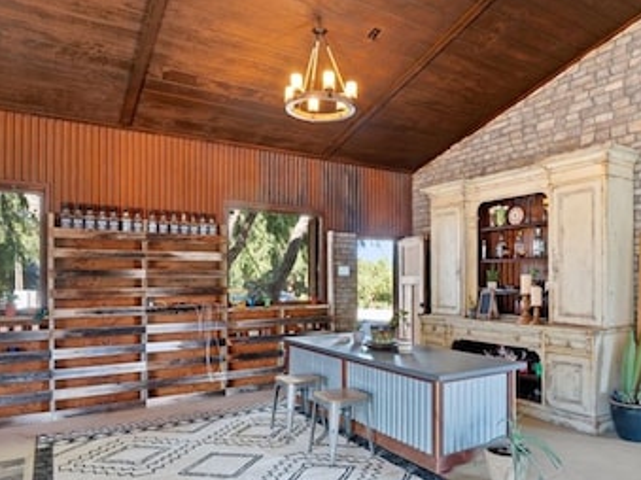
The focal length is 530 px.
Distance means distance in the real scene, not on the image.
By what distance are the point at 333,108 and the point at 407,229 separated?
3.41m

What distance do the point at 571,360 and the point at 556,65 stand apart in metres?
3.38

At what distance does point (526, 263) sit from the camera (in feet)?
20.3

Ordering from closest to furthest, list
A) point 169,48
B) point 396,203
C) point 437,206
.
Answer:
point 169,48
point 437,206
point 396,203

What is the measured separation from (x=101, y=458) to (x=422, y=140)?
549cm

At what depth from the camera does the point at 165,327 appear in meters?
6.46

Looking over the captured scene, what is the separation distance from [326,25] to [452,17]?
1.24 metres

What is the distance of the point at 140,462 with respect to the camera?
432 centimetres

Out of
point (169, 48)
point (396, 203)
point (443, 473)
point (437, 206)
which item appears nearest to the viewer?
point (443, 473)

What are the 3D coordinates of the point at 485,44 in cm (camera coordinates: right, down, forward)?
(177, -206, 557)

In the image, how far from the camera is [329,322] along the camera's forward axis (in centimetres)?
747

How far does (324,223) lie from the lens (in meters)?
7.66

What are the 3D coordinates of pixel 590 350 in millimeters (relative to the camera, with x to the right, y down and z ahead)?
(2588, 1056, 4699)

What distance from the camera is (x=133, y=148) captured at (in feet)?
21.5

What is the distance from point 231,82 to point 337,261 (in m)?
2.91

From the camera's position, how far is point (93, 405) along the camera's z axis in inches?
239

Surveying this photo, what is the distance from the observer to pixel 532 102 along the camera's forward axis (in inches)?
252

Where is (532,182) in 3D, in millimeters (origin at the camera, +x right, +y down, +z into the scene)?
(2352, -628, 5636)

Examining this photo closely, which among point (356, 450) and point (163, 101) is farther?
point (163, 101)

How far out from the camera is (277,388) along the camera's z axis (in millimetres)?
5321

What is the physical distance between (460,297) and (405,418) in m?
2.78

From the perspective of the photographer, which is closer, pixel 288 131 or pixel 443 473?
pixel 443 473

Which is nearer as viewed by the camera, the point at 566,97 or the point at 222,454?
the point at 222,454
